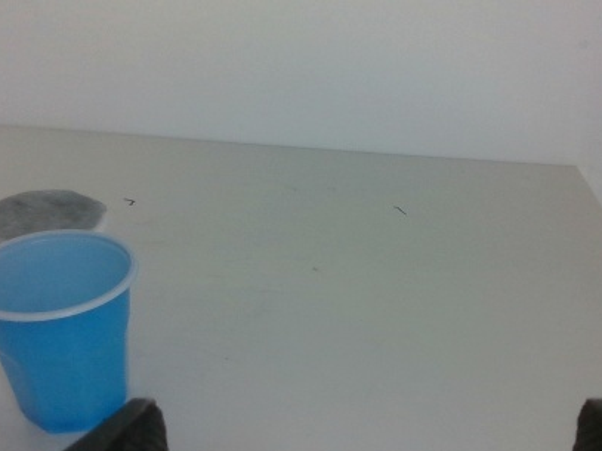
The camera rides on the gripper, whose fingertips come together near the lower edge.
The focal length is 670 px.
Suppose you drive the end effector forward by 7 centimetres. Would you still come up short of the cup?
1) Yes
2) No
1
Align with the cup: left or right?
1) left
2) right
1
